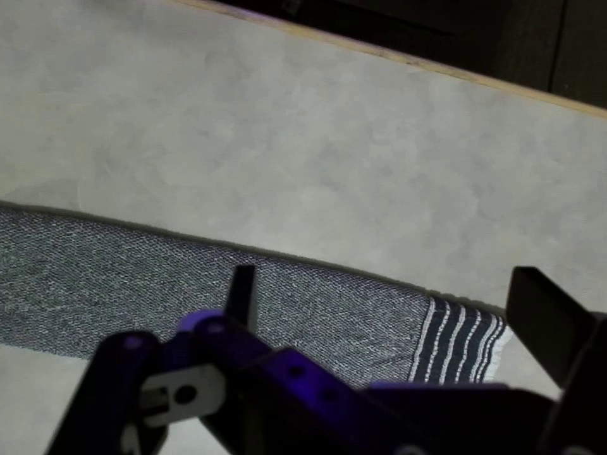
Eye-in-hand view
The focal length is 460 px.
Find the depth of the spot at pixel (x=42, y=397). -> Approximately 19.6 inches.
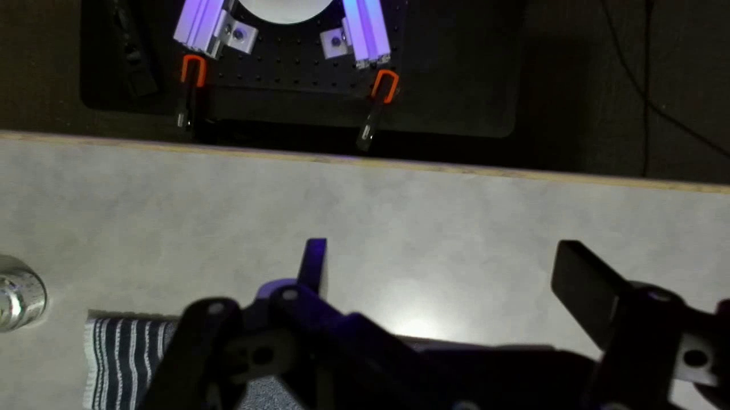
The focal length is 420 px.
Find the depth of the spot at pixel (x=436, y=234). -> Approximately 22.1 inches.
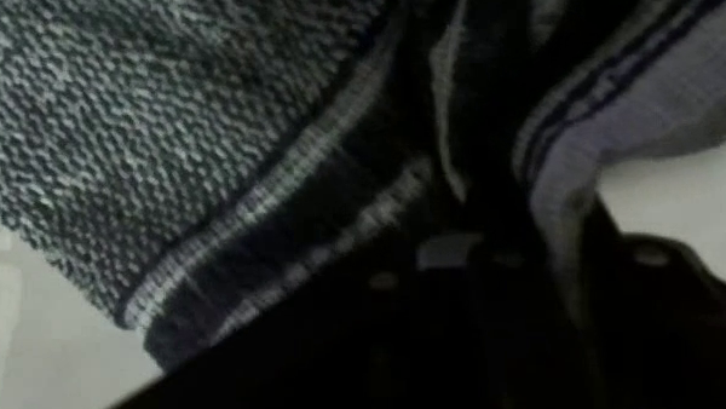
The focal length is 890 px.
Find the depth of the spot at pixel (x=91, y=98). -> Approximately 7.1 inches.
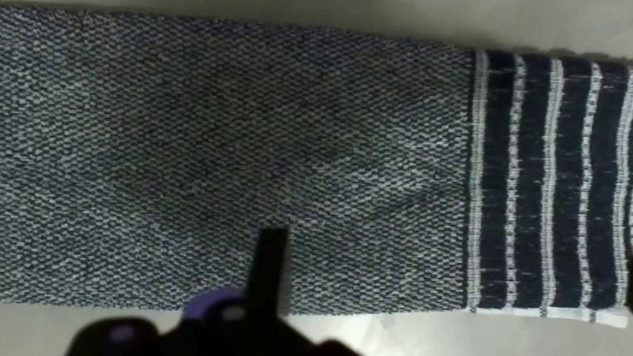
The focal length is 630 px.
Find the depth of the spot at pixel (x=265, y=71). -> Approximately 12.6 inches.
